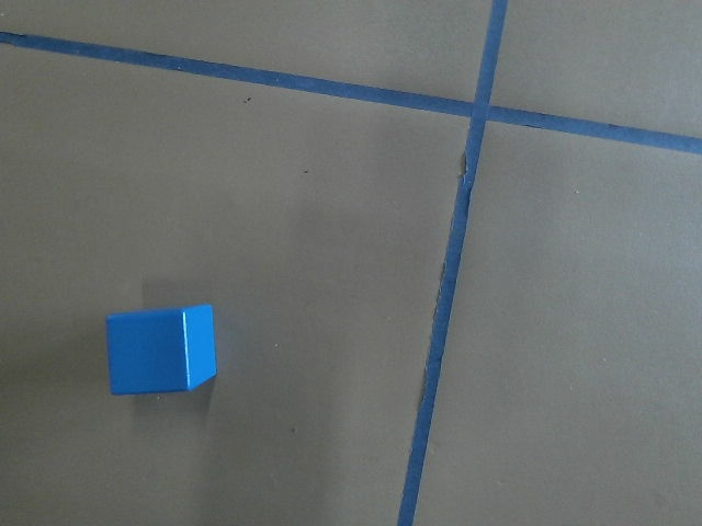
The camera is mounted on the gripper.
- Does a 6 inches opening suffice to grasp the block across its width? Write 1 for yes and 0 for no.
= 1
